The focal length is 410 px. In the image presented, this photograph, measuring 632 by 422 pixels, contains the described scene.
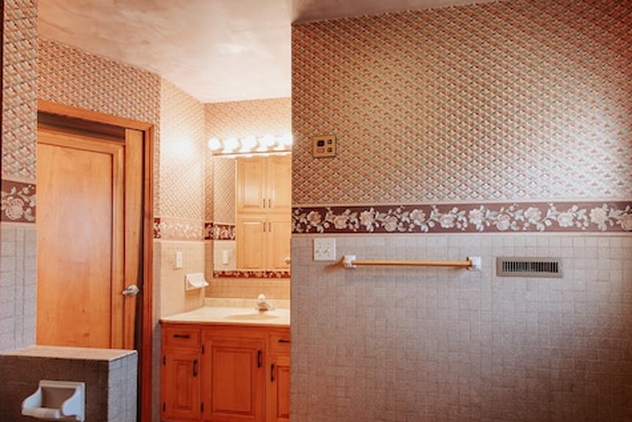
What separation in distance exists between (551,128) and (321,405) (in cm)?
175

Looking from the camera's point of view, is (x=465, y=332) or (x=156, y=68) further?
(x=156, y=68)

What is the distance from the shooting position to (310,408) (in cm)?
203

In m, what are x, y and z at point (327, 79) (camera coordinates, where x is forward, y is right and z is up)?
(2.16, 0.07, 0.68)

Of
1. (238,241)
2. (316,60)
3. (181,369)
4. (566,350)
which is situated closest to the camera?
(566,350)

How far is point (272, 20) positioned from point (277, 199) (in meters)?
1.29

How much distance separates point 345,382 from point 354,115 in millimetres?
1361

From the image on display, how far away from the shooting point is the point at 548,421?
1704 millimetres

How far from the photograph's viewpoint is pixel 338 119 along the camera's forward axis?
2.12m

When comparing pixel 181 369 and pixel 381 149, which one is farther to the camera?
pixel 181 369

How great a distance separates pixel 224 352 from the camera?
8.57 feet

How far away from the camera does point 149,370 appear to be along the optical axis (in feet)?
8.89

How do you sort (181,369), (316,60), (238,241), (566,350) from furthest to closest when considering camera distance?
(238,241)
(181,369)
(316,60)
(566,350)

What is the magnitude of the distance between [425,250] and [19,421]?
5.63 feet

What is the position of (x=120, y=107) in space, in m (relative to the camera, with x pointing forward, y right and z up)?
(2.73, -1.21, 0.64)

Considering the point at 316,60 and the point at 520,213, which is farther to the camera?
the point at 316,60

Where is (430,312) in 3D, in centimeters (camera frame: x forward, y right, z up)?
(190, 56, -49)

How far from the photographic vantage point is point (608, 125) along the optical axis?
176 centimetres

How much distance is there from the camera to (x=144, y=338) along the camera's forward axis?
2703 mm

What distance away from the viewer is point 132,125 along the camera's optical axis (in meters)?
2.78

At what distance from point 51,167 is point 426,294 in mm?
2198

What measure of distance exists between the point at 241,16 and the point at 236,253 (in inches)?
66.3

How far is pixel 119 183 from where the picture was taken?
2732 mm
